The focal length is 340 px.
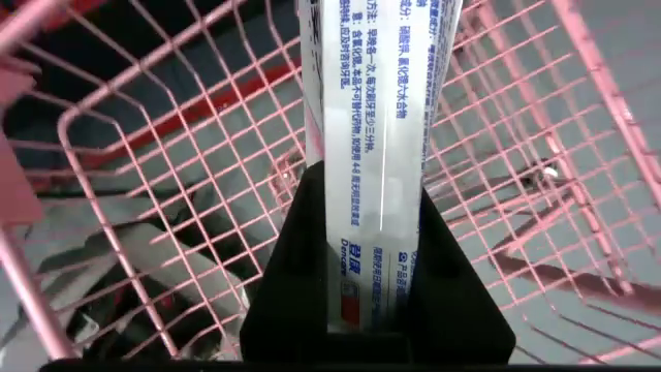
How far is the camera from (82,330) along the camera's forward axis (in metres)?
0.743

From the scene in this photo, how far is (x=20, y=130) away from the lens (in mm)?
883

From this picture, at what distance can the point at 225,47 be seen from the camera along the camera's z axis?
81.8 cm

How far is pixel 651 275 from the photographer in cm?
80.5

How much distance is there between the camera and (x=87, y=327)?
73.7 cm

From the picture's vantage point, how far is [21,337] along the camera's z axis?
0.710m

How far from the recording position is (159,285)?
2.245ft

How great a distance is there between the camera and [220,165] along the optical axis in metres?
0.905
